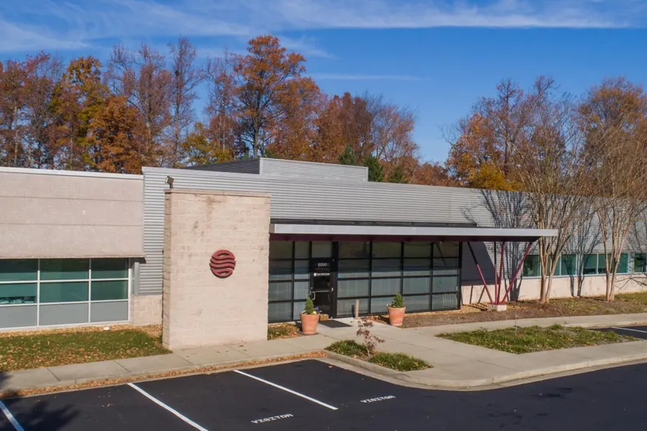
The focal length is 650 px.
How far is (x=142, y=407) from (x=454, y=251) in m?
16.5

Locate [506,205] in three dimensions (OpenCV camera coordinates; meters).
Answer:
(8.34, -0.48, 29.25)

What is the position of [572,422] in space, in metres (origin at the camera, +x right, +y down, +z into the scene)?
(4.48, 3.73, 11.27)

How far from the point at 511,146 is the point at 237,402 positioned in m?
27.1

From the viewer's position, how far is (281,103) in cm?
4991

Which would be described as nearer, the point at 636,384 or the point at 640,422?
the point at 640,422

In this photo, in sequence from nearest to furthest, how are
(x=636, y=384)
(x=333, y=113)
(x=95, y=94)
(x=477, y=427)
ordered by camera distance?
(x=477, y=427) < (x=636, y=384) < (x=95, y=94) < (x=333, y=113)

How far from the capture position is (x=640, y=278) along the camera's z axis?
3534cm

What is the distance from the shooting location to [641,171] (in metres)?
29.6

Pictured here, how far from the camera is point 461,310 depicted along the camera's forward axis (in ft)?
85.9

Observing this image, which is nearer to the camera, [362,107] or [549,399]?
[549,399]

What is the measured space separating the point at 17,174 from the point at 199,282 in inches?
254

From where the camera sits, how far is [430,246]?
2568cm

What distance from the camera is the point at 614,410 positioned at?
12.1 metres

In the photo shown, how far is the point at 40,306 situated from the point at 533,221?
2003 centimetres

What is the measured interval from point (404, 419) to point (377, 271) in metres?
12.9

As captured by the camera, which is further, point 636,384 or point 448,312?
point 448,312

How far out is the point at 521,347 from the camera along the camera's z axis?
1804 cm

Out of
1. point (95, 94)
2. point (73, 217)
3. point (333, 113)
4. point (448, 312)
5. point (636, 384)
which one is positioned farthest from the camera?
point (333, 113)

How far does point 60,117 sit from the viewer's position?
46757 mm

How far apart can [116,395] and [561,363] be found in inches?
411

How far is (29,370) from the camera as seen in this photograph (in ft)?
50.0

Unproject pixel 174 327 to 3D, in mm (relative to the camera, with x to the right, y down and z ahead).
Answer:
(-3924, 2986, 17817)
